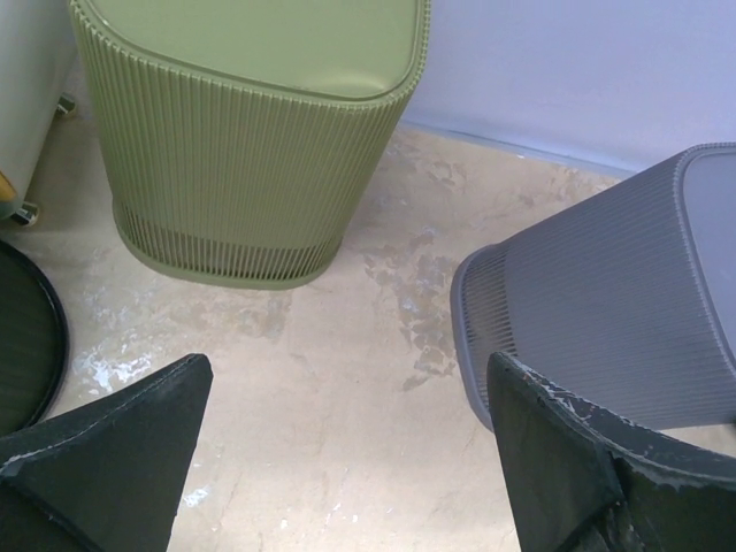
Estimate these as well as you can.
<question>Still short of the green bin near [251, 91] after the jaws advance 300 millimetres straight ahead? Answer yes or no.</question>
<answer>no</answer>
<question>Is the green bin found on the right side of the jaws from the camera's view? Answer yes or no.</question>
<answer>no</answer>
